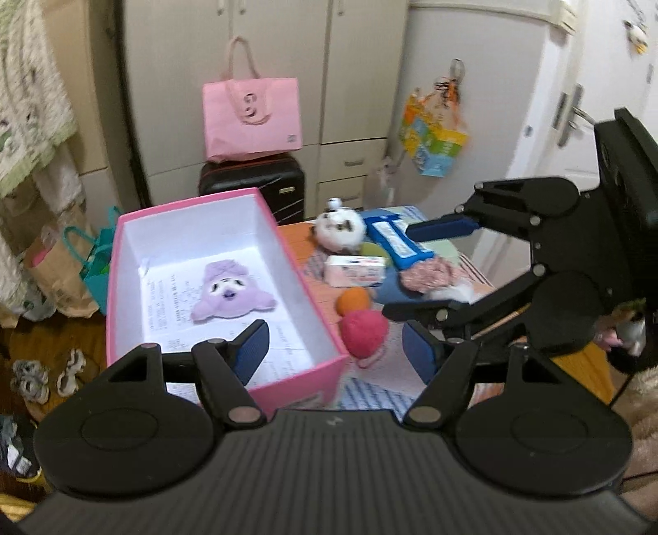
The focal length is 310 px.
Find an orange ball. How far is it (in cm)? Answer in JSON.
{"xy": [353, 301], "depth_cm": 38.7}
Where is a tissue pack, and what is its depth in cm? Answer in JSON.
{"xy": [355, 269], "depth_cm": 43.1}
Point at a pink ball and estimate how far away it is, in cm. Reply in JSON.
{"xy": [364, 331], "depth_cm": 35.1}
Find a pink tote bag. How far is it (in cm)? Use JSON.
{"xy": [251, 117], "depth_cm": 89.2}
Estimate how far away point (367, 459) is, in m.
0.046
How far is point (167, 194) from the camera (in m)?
1.028
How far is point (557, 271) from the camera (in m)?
0.137
